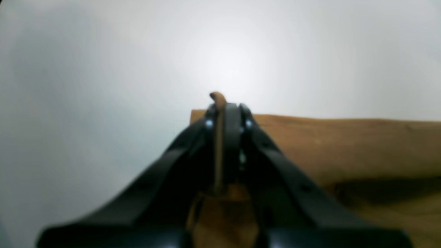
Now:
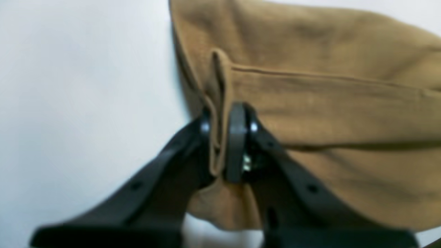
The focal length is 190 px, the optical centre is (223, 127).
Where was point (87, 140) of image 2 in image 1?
hidden
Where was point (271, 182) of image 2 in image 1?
on the gripper
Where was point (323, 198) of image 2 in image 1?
on the gripper
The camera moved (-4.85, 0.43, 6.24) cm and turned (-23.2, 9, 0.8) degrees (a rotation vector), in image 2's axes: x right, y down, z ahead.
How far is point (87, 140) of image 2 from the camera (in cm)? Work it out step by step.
In image 1: hidden, so can't triangulate
Depth by eye ~ 12.0 cm
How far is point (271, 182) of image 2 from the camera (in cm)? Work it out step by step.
In image 1: it moves with the camera, so can't triangulate
Depth by eye ~ 7.9 cm
